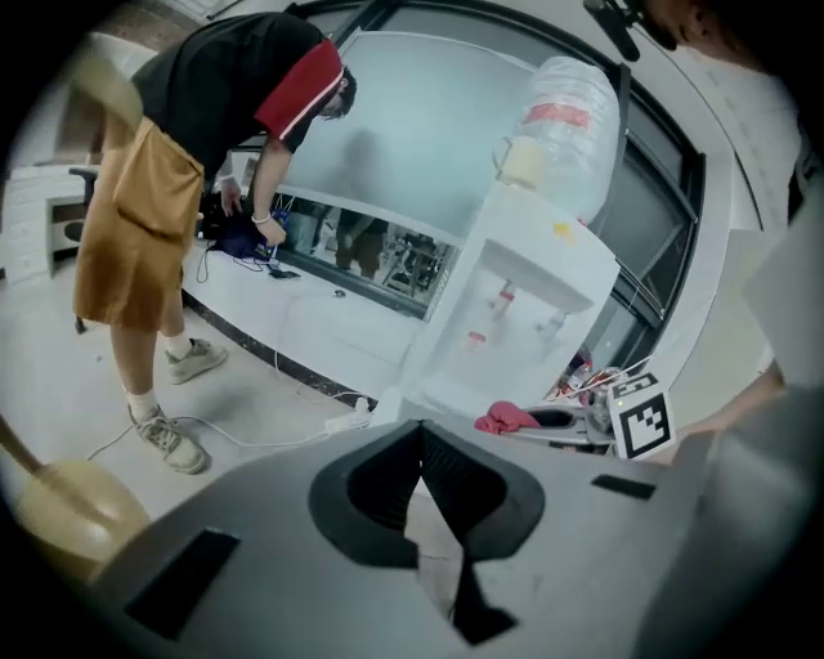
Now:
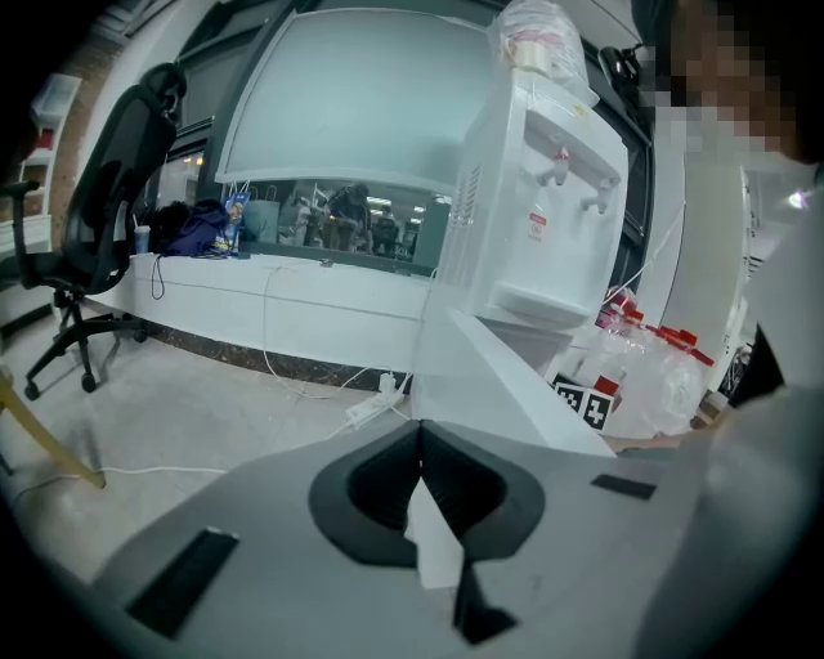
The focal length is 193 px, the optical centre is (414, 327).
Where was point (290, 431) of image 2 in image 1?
[279, 419]
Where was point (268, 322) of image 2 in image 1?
[284, 332]
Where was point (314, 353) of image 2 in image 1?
[313, 365]
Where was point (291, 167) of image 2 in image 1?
[332, 194]
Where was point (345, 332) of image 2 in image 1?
[338, 358]
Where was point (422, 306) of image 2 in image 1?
[404, 354]
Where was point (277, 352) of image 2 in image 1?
[286, 355]
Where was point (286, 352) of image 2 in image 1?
[292, 358]
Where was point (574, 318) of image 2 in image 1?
hidden
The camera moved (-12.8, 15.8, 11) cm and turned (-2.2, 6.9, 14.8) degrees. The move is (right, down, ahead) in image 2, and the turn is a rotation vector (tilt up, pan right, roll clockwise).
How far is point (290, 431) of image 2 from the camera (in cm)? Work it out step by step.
In image 1: (279, 419)
Lens distortion: too large to triangulate
Estimated depth ≈ 43.6 cm
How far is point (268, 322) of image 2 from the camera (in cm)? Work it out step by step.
In image 1: (284, 332)
Lens distortion: too large to triangulate
Estimated depth ≈ 53.4 cm
